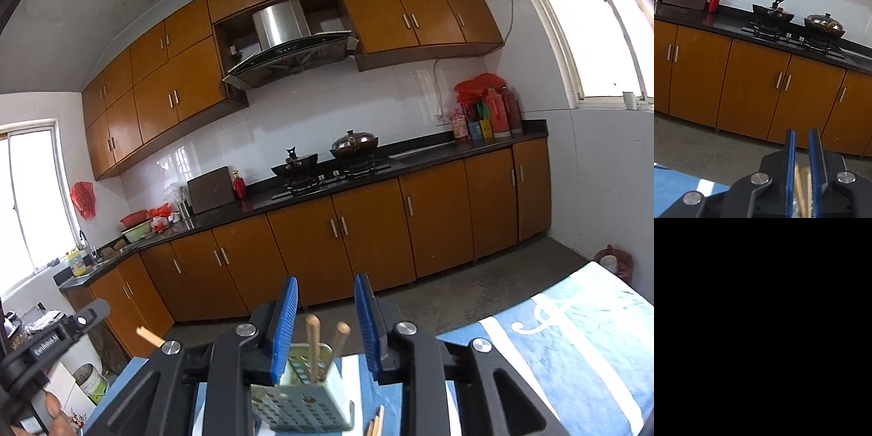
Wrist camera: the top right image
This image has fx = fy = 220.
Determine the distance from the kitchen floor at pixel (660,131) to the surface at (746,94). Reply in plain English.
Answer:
Close to 0.70 metres.
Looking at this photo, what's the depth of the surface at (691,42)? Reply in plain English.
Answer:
About 1.32 metres from the camera.
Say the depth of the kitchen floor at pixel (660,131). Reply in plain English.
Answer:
Somewhere near 1.48 metres.
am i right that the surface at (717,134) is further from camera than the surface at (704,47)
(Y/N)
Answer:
Y.
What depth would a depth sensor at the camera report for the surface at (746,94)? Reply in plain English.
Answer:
The surface at (746,94) sits about 1.46 metres away.
